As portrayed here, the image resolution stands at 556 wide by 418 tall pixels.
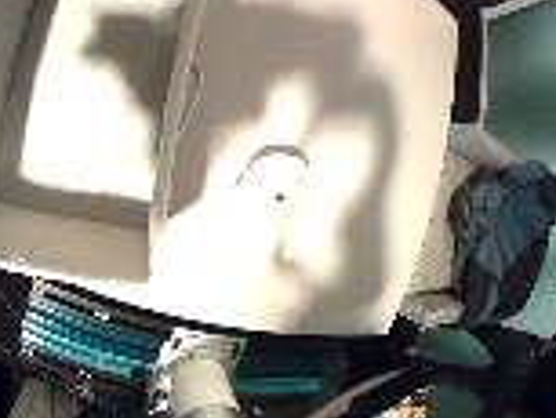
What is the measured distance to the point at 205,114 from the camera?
1.145 feet

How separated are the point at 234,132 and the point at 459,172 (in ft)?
3.935

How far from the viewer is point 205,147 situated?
1.177ft

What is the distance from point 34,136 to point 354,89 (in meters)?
0.500

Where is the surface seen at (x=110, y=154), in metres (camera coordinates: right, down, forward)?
(-0.207, -0.058, 0.299)

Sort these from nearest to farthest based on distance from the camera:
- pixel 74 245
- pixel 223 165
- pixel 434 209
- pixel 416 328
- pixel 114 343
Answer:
1. pixel 74 245
2. pixel 223 165
3. pixel 114 343
4. pixel 434 209
5. pixel 416 328

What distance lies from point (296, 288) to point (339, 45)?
1.385ft

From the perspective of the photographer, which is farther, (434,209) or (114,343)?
(434,209)

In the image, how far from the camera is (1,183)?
245 millimetres

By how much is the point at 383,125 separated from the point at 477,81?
2.484m

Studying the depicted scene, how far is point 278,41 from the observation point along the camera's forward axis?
36.9cm

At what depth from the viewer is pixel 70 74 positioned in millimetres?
252

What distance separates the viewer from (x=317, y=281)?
48.7 centimetres

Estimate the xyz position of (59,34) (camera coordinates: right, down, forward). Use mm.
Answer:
(-279, -204, 230)

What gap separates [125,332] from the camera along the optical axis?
16.15 inches

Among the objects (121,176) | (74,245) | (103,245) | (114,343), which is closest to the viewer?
(74,245)

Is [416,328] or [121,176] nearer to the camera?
[121,176]

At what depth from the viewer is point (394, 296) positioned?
1.934 feet

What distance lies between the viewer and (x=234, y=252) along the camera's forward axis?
1.344 feet

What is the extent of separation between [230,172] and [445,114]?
526 mm

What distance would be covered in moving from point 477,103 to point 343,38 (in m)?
2.464

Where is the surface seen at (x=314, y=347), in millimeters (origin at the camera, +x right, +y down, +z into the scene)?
(80, 296, 581)

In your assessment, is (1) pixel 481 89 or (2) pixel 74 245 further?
(1) pixel 481 89
